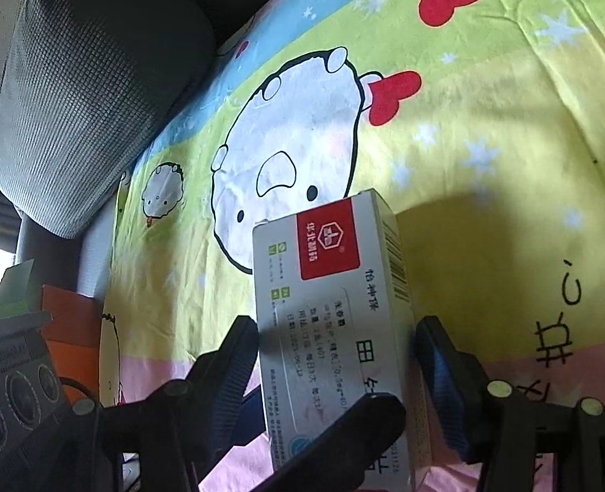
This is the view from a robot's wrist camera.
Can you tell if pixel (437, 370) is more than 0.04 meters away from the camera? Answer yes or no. Yes
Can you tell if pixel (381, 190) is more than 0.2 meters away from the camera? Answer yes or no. No
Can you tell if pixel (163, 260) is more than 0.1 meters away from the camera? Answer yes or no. Yes
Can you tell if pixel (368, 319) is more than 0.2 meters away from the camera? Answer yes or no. No
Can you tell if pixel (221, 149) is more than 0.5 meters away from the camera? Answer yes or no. No
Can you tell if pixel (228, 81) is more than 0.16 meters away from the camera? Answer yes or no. Yes
